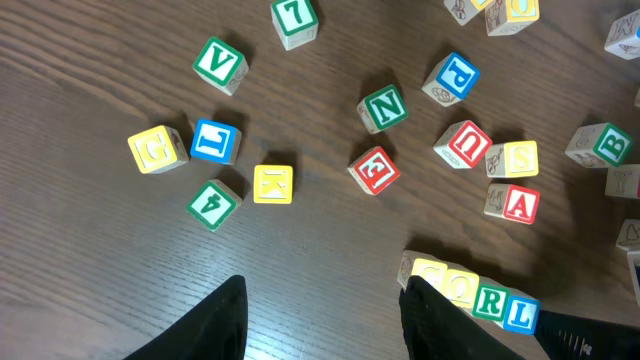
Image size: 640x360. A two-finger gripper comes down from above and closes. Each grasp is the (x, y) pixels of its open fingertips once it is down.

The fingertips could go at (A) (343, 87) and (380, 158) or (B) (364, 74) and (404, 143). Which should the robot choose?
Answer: B

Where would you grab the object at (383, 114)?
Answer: [[338, 101], [417, 121]]

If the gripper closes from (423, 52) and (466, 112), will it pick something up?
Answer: Yes

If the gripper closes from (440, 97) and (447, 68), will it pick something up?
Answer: No

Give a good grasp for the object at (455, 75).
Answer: [[421, 66], [468, 101]]

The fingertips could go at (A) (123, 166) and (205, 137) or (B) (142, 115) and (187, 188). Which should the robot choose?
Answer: B

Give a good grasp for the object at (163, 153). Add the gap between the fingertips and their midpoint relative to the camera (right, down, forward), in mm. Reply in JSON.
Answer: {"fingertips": [[154, 125], [175, 177]], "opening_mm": 47, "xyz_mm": [-133, -24, 272]}

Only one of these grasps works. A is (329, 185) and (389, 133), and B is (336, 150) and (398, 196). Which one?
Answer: B

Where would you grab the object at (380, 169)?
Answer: [[346, 188], [392, 153]]

